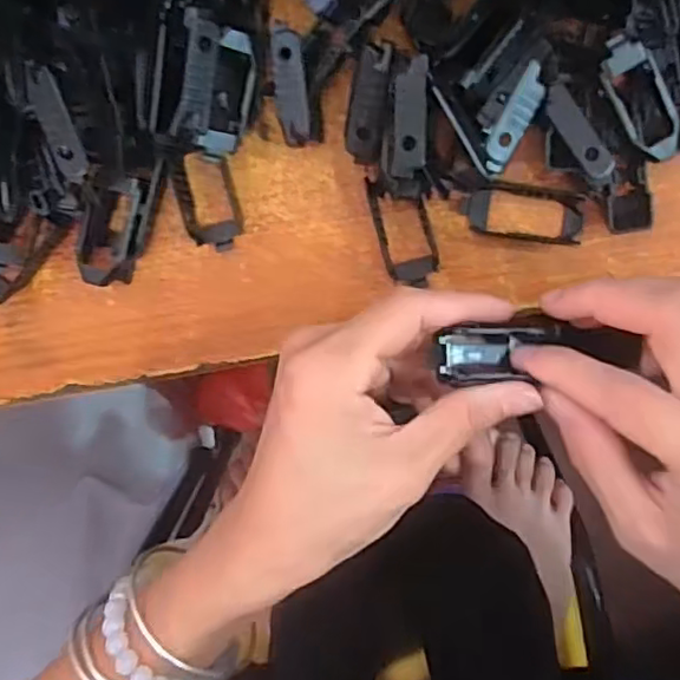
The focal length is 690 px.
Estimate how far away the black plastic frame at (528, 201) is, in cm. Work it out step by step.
Opposite edges: (461, 204), (583, 221)
Physical size ≈ 5.2 cm
Apparent size = sqrt((583 - 461)^2 + (221 - 204)^2) = 123 px
Distance = focal length * physical size / apparent size = 690 * 5.2 / 123 = 29.2 cm
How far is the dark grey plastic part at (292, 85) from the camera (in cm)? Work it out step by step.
Opposite edges: (281, 25), (296, 146)
Physical size ≈ 4.9 cm
Apparent size = sqrt((296 - 281)^2 + (146 - 25)^2) = 122 px
Distance = focal length * physical size / apparent size = 690 * 4.9 / 122 = 27.7 cm
